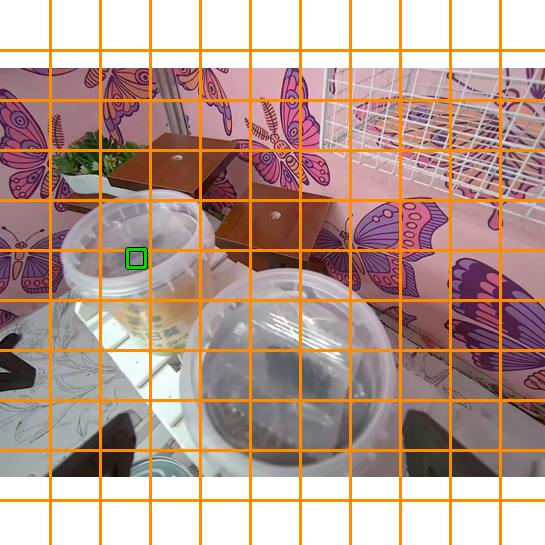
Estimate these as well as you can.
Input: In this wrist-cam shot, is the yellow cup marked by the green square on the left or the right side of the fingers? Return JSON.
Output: {"value": "left"}
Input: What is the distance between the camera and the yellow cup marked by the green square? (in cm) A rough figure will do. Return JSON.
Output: {"value_cm": 13}
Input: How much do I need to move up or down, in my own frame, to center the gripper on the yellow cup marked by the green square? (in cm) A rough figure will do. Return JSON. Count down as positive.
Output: {"down_cm": -3}
